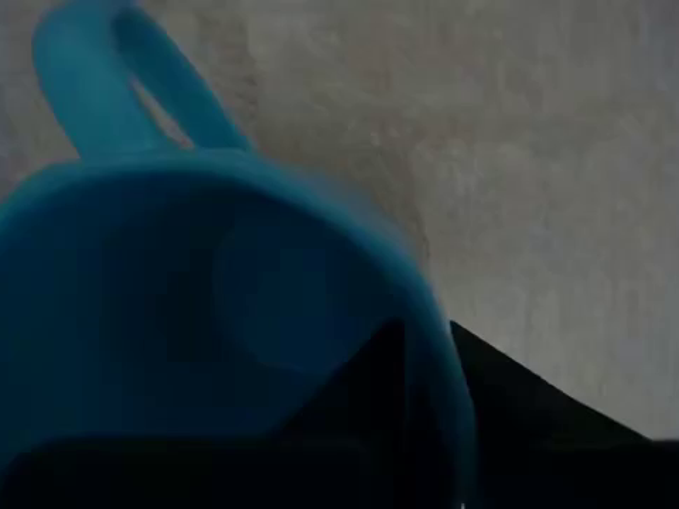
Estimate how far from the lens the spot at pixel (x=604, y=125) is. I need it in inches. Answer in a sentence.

The distance between the lens and the spot at pixel (x=604, y=125) is 5.8 inches.

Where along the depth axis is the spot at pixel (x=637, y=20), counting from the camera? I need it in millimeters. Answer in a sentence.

The spot at pixel (x=637, y=20) sits 140 millimeters from the camera.

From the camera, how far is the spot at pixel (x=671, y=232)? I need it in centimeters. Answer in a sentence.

The depth of the spot at pixel (x=671, y=232) is 15.2 centimeters.

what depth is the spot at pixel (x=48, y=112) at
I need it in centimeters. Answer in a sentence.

The spot at pixel (x=48, y=112) lies at roughly 16.4 centimeters from the camera.

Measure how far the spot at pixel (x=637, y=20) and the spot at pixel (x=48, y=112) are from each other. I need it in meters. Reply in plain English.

Straight-line distance, the spot at pixel (x=637, y=20) to the spot at pixel (x=48, y=112): 0.199 meters.

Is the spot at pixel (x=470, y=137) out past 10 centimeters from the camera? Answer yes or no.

Yes

